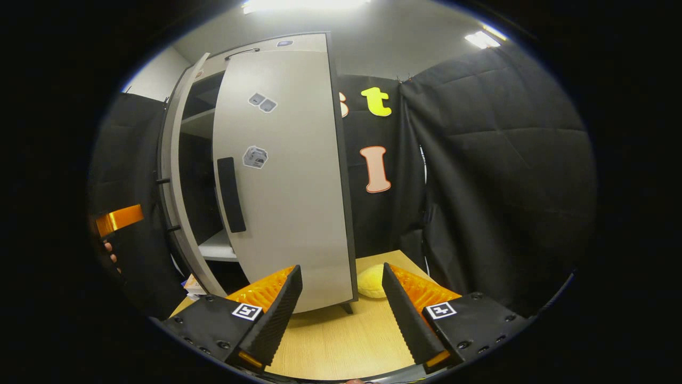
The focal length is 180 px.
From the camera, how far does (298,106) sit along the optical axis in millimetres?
284

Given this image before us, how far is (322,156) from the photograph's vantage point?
316 mm

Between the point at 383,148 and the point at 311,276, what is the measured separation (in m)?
0.91

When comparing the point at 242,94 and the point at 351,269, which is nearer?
the point at 242,94

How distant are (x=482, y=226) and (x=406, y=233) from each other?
0.55 metres

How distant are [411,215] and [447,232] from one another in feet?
0.91

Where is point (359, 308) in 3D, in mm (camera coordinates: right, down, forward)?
(68, 480, 505)

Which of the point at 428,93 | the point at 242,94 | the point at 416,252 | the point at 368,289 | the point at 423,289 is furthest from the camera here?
the point at 416,252

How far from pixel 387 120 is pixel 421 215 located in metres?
0.74

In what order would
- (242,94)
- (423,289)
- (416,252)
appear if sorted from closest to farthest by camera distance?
(423,289), (242,94), (416,252)

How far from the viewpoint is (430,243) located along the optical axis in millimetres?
927

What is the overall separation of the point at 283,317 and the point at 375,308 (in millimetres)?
586

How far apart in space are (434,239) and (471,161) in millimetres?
574

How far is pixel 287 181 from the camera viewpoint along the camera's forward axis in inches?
11.87

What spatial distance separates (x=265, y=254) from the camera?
0.974 ft

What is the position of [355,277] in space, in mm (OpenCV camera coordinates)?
(35, 237, 392)

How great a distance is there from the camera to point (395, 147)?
3.350ft

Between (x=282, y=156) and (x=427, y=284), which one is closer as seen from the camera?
(x=427, y=284)

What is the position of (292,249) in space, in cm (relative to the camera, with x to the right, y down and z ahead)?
(-10.1, 12.4, 32.0)

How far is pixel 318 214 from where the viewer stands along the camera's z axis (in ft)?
1.09

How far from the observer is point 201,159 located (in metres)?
0.47

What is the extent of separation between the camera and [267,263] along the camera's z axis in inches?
11.82

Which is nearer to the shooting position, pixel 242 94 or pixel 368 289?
pixel 242 94
